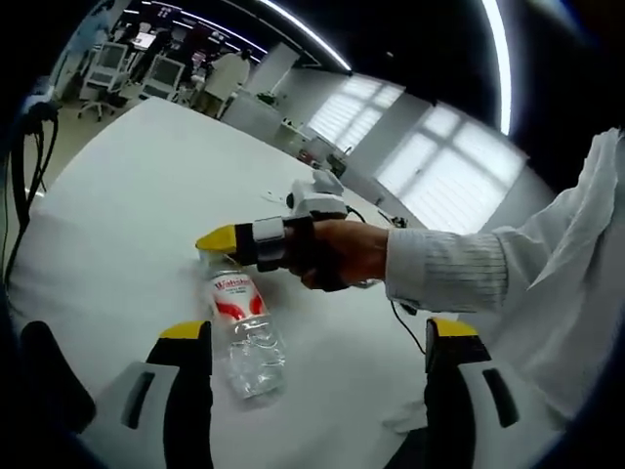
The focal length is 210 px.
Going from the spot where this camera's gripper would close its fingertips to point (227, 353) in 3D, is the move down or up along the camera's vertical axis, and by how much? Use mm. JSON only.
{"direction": "down", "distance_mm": 54}

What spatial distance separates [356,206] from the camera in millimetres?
1197

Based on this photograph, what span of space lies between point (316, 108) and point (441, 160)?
3.254 metres

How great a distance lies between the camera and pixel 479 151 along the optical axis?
6.478 ft

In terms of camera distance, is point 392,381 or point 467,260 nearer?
point 467,260

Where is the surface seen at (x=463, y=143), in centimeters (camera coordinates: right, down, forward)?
(200.2, -123.5, 213.4)

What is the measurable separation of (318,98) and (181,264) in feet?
17.437

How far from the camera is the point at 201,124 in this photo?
0.600 metres

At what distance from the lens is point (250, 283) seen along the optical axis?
191 mm

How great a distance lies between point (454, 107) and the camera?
2.204m

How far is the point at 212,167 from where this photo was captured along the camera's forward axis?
42.7 centimetres

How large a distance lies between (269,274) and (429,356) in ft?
0.837

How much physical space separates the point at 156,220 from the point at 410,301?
33.9 cm

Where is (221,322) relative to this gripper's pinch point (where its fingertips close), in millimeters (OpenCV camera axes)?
(-82, 28, 27)

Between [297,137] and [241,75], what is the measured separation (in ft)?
5.098

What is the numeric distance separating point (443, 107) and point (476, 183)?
1.367 m

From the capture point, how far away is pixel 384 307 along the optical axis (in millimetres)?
458

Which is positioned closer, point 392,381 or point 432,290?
point 432,290

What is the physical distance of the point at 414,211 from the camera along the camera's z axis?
8.268ft

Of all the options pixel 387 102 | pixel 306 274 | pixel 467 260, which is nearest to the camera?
pixel 467 260

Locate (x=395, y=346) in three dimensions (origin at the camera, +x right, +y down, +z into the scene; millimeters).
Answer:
(158, 234, 354)

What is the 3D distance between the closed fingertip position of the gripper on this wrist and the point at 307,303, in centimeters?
19.2

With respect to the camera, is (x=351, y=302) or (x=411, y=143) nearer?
(x=351, y=302)

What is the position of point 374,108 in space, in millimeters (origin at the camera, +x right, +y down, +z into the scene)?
(1032, -2287, 3228)

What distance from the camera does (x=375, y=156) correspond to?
120.21 inches

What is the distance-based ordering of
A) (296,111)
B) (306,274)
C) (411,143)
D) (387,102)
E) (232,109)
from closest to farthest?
1. (306,274)
2. (232,109)
3. (411,143)
4. (387,102)
5. (296,111)

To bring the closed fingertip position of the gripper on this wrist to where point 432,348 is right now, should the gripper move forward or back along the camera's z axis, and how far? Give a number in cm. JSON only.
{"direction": "back", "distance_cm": 4.0}
